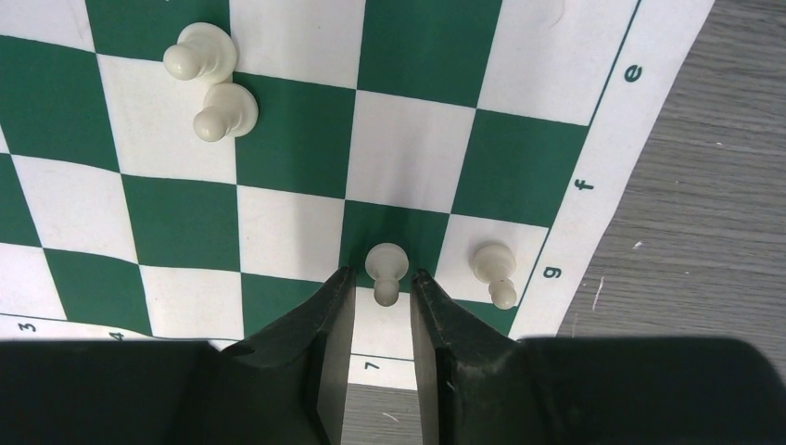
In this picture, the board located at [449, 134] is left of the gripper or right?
Right
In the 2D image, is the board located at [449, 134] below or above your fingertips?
Above
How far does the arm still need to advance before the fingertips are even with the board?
~2.2 cm
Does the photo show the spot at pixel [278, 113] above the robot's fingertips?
Yes
